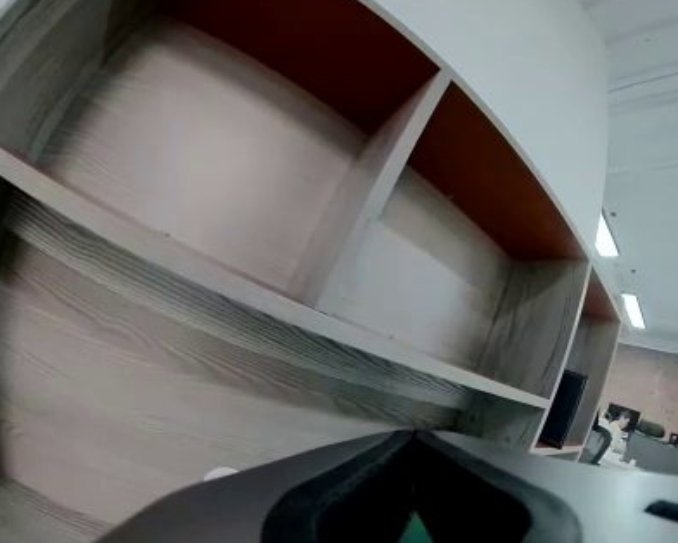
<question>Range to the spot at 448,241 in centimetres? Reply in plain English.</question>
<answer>The depth at the spot at 448,241 is 32.9 cm.</answer>
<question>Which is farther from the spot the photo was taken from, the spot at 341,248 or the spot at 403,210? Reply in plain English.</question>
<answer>Checking the spot at 341,248 against the spot at 403,210, the farther from the camera turns out to be the spot at 403,210.</answer>
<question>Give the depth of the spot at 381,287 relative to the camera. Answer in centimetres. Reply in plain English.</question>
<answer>The camera sees the spot at 381,287 at a depth of 29.8 cm.</answer>
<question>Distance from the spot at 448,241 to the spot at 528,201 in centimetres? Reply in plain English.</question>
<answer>Taking depth into account, the spot at 528,201 and the spot at 448,241 are 11.6 cm apart.</answer>
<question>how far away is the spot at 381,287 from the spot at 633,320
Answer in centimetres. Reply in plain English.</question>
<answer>The distance from the spot at 633,320 to the spot at 381,287 is 460.5 cm.</answer>
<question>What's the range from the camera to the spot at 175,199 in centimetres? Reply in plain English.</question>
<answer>Along the camera's viewing axis, the spot at 175,199 is 23.6 cm out.</answer>
